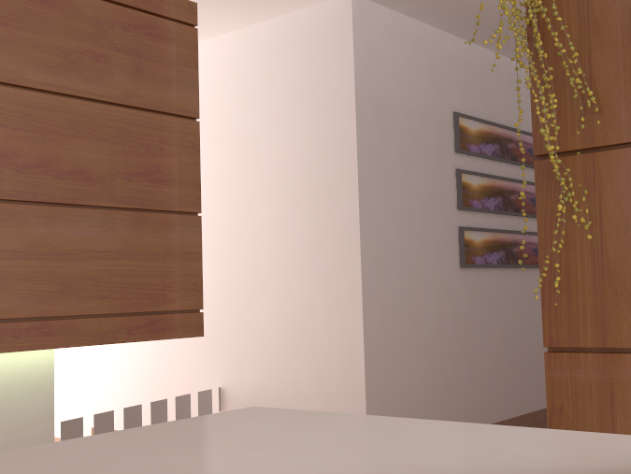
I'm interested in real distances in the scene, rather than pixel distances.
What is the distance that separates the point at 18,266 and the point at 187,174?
2.30 ft

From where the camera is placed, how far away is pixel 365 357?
4.19 m

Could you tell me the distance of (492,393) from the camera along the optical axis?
509 cm

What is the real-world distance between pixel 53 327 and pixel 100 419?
1567mm

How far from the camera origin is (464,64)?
202 inches

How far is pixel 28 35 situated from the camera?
2.53 m

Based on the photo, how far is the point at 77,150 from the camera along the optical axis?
2.63 meters

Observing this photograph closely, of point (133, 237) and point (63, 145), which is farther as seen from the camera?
point (133, 237)

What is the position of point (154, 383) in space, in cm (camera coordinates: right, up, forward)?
(-100, -92, 530)

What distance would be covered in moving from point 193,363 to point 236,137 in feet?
4.51

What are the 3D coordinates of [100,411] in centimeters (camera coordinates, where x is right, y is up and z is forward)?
(-143, -117, 567)

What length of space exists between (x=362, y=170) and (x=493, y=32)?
144cm

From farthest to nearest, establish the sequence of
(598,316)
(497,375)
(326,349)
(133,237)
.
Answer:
(497,375), (326,349), (133,237), (598,316)

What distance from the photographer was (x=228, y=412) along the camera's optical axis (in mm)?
963

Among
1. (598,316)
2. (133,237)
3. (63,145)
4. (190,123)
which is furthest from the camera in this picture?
(190,123)

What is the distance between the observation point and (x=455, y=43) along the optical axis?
5.06m

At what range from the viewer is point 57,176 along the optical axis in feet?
8.43

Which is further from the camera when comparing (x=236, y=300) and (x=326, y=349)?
(x=236, y=300)

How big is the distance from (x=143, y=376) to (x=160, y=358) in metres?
0.21

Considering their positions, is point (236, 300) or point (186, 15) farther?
point (236, 300)

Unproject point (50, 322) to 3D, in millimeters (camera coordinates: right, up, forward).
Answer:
(-781, -251, 2520)

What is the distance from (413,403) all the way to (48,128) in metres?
2.64

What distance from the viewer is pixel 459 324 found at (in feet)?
16.0
